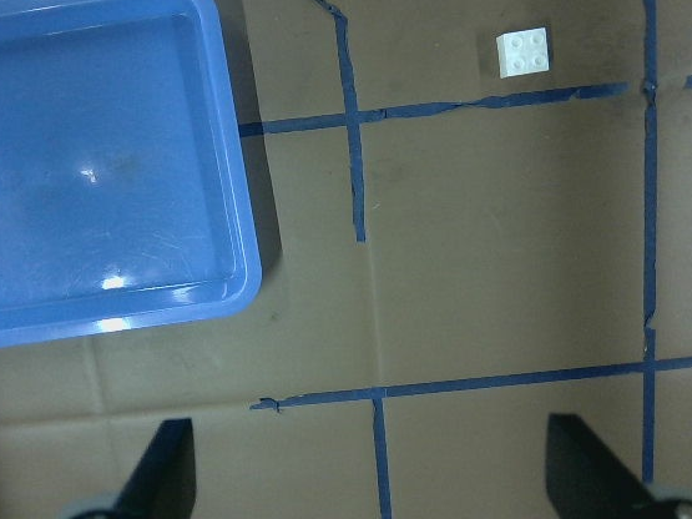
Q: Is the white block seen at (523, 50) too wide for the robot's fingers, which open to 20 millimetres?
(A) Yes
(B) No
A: A
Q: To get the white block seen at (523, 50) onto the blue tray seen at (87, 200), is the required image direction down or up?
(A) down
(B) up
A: A
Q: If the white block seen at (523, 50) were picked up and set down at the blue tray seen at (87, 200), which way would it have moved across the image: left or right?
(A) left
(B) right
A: A
